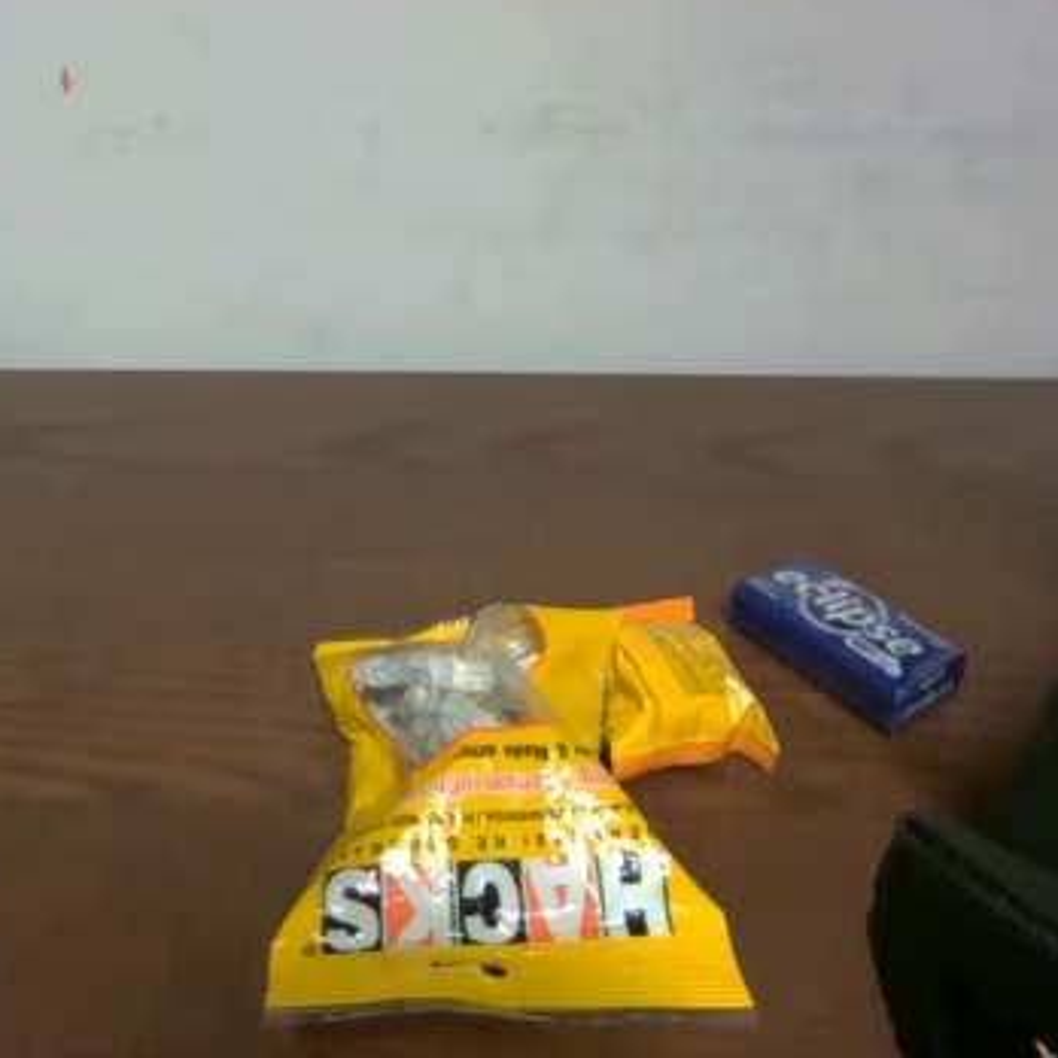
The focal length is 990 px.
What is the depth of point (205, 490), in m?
0.49
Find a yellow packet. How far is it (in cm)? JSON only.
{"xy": [503, 901], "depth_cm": 24.4}
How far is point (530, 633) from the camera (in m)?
0.32
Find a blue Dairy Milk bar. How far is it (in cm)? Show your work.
Position in the image: (819, 621)
Opposite edges: (751, 576), (938, 701)
Span in pixels = √((938 − 751)² + (701 − 576)²) = 225 px
True span ≈ 7.8 cm
Depth = focal length × true span / span in pixels = 990 × 7.8 / 225 = 34.3 cm
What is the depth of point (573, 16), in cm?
51.3
